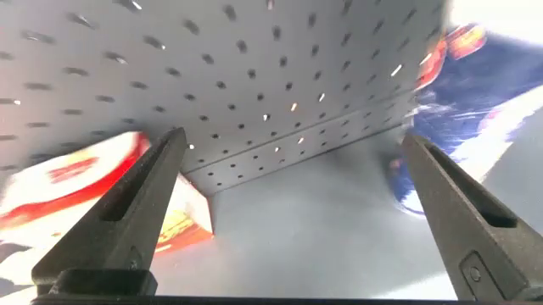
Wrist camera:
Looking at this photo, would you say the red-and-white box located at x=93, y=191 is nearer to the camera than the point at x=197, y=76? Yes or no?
yes
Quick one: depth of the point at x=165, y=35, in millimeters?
158 millimeters, roughly.
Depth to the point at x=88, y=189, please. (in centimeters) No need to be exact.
16 centimeters.
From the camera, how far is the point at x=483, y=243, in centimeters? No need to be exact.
Looks like 8 centimeters.
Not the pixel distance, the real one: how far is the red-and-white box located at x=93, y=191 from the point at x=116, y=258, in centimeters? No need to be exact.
It comes to 11 centimeters.
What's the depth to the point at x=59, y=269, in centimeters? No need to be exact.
About 6 centimeters.
